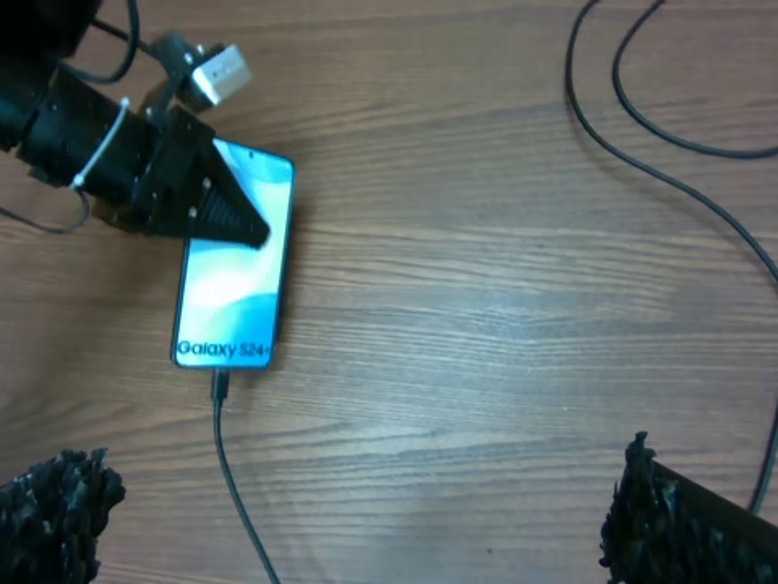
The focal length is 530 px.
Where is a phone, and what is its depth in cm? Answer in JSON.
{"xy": [230, 286], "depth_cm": 37.5}
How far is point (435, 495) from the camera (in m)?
0.386
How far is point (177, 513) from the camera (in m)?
0.408
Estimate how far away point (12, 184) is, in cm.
51.3
